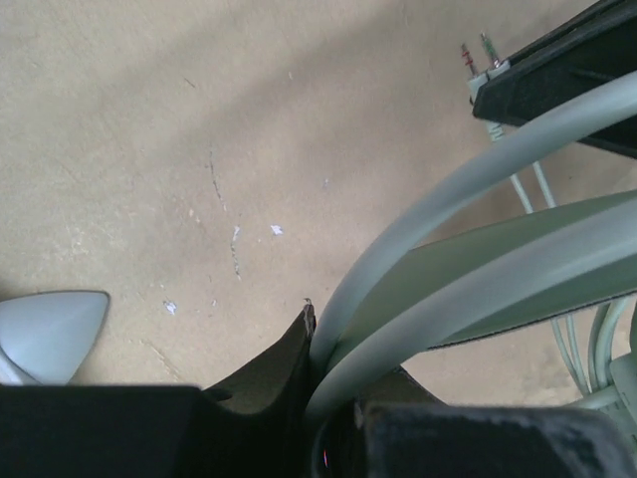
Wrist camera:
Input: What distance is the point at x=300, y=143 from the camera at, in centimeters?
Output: Roughly 23.4 centimeters from the viewpoint.
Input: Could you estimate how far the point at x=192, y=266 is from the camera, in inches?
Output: It's 9.4 inches away.
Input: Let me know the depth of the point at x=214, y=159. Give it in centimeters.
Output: It's 22.9 centimeters away.
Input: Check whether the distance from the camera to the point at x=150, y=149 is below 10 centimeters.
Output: no
